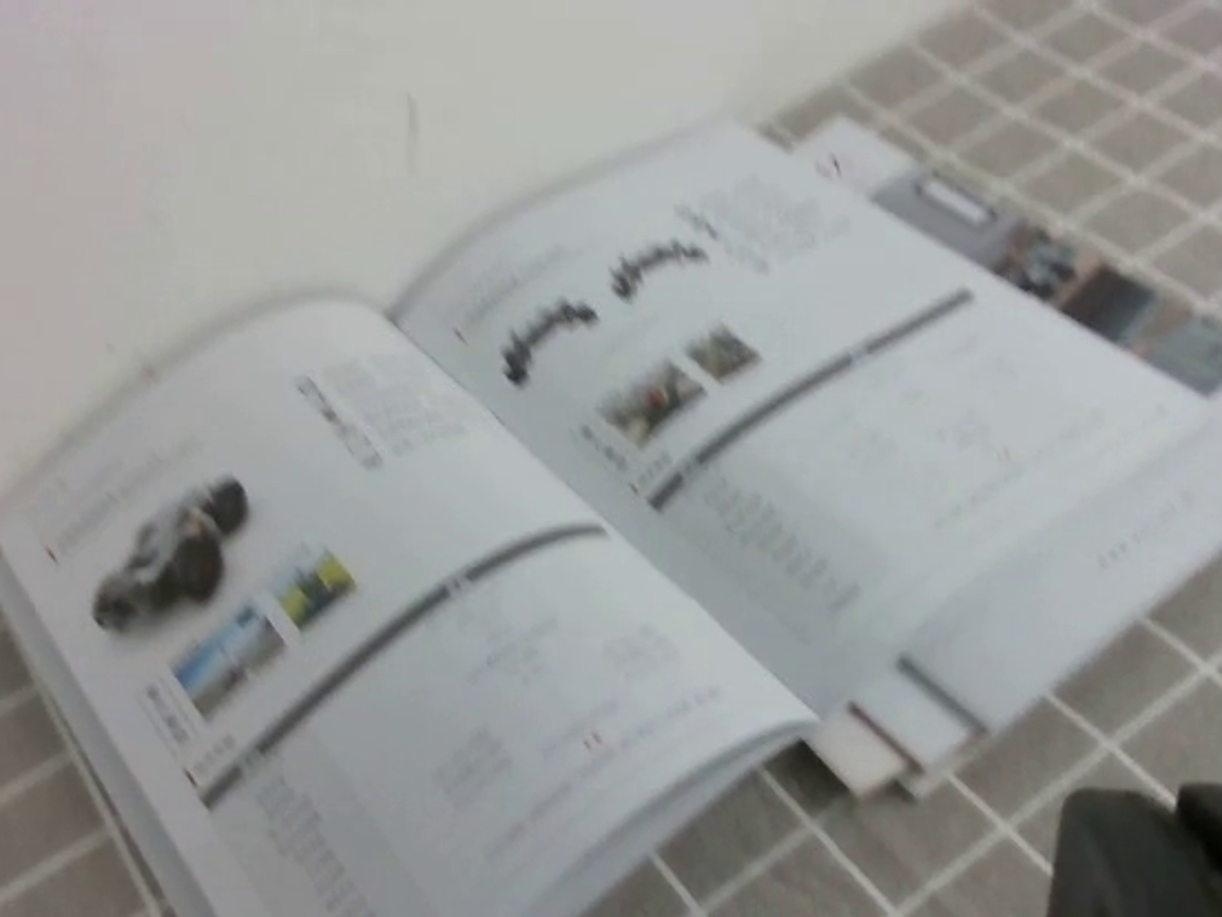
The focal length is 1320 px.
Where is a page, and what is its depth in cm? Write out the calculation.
Pixel: (388, 681)
Edge pixels: (160, 817), (560, 485)
Size in pixels = sqrt((560 - 160)**2 + (817 - 485)**2) = 520 px
True size ~ 18.4 cm
Depth = focal length * true size / size in pixels = 1320 * 18.4 / 520 = 46.7 cm
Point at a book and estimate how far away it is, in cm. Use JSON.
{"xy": [408, 608], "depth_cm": 47.3}
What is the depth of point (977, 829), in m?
0.430
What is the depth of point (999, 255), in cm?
58.3
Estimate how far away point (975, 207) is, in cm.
60.8
